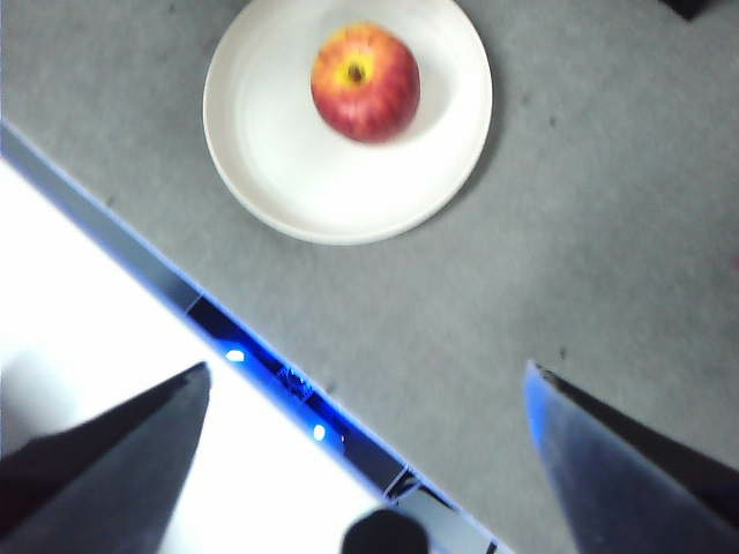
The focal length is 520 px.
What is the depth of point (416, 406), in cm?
36.2
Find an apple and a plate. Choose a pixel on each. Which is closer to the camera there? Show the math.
Apple: at (365, 81), depth ≈ 31.9 cm
Plate: at (325, 187), depth ≈ 37.5 cm
Depths: 31.9 < 37.5
Closer to the camera: apple
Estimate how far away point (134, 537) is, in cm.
9.5
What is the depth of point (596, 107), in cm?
36.7
